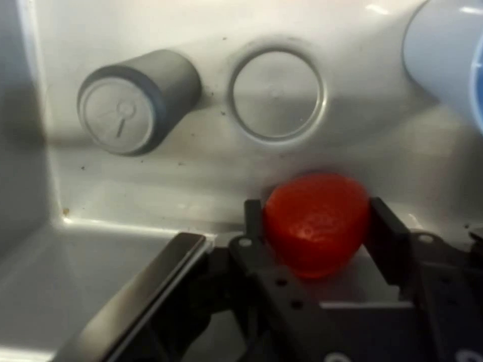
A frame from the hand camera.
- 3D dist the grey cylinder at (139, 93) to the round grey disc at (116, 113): 1.0 cm
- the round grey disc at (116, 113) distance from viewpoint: 11.2 cm
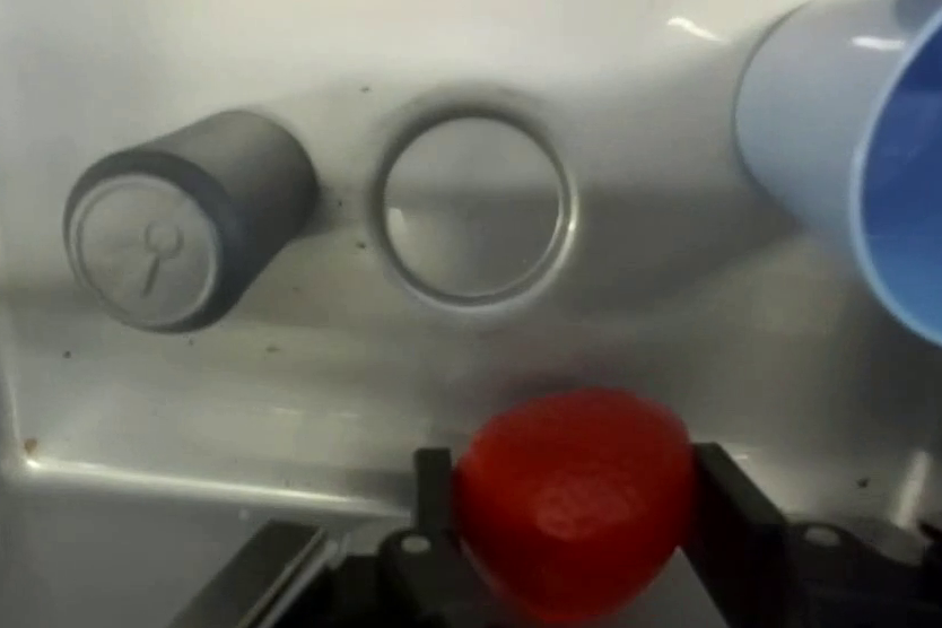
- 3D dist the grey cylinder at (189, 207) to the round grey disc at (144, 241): 0.9 cm
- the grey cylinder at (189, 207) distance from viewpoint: 12.2 cm
